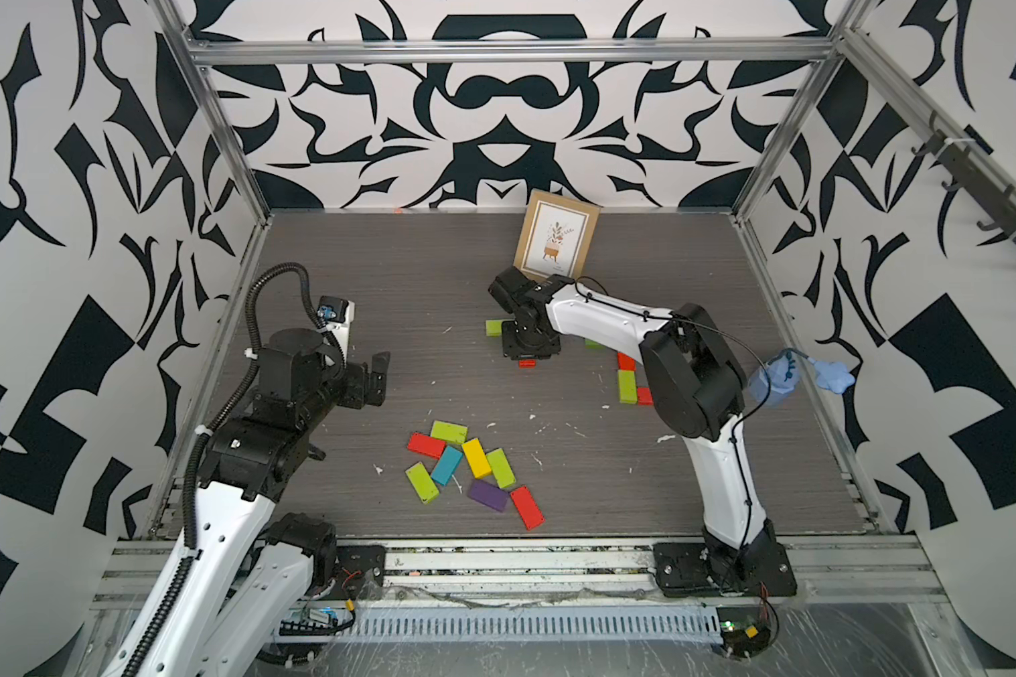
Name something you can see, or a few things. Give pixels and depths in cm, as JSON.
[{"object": "lime block", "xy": [458, 433], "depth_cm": 88.0}, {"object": "teal block", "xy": [449, 461], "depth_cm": 85.3}, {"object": "purple block", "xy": [481, 491], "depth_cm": 83.1}, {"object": "red block", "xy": [529, 511], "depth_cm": 80.8}, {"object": "lime block", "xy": [420, 477], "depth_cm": 83.6}]
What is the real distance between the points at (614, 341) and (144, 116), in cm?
83.9
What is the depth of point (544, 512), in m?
0.813
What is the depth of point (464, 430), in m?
0.882
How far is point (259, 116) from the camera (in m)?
1.065
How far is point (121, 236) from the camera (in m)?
0.799
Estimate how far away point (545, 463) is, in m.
0.861
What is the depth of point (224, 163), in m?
1.118
